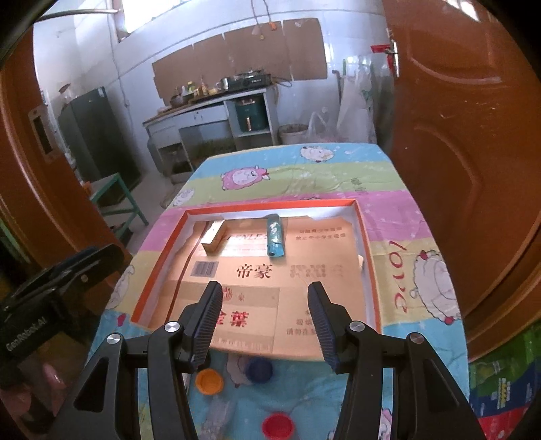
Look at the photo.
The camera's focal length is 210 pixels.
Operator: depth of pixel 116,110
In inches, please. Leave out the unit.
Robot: 72.6
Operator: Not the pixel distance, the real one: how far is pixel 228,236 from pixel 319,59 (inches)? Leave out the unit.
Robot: 77.5
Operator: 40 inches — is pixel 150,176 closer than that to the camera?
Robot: no
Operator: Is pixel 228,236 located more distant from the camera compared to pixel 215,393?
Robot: yes
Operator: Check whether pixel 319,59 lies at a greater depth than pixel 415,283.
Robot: yes
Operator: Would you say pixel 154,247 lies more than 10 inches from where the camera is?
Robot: yes
